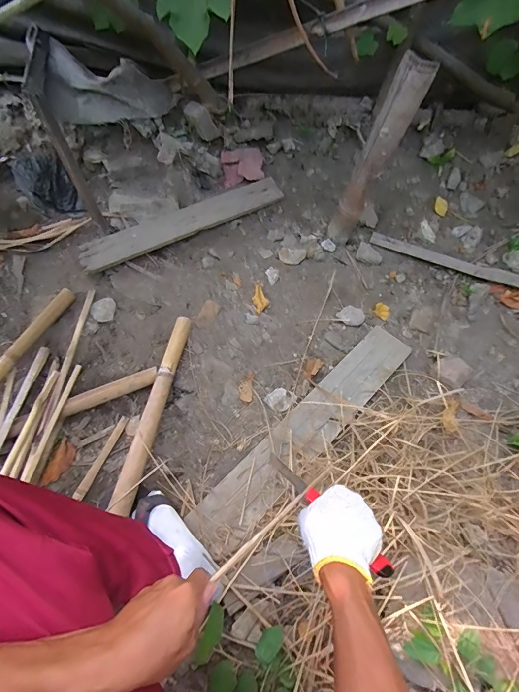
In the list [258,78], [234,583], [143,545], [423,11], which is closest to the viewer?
[143,545]

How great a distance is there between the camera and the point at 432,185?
109.1cm

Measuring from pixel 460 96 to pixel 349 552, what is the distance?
1337mm

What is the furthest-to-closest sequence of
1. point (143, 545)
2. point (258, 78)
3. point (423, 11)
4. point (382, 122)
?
point (258, 78) → point (423, 11) → point (382, 122) → point (143, 545)

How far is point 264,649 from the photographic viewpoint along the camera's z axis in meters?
0.54

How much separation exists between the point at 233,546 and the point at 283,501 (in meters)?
0.13

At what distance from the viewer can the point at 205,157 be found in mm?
1093

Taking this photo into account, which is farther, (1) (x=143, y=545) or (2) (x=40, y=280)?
(2) (x=40, y=280)

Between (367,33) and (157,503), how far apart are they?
126.5 cm

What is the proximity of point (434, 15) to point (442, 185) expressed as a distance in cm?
41.0

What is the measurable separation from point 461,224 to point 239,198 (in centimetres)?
65.5

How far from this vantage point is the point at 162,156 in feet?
3.54

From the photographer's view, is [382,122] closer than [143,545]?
No

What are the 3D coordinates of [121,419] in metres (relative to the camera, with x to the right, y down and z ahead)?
(-0.318, 0.168, 0.818)

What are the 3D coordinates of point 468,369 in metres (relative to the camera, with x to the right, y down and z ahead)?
(0.481, 0.055, 0.819)

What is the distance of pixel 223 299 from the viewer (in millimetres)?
939

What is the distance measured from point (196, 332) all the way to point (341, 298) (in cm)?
39.9

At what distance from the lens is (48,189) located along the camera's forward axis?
102.6cm

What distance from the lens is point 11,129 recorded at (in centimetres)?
105.2

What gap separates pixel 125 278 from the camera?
0.96 metres

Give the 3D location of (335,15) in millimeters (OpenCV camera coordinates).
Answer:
(161, -700, 756)

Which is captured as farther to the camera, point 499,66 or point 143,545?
point 499,66

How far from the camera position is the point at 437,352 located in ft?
2.86
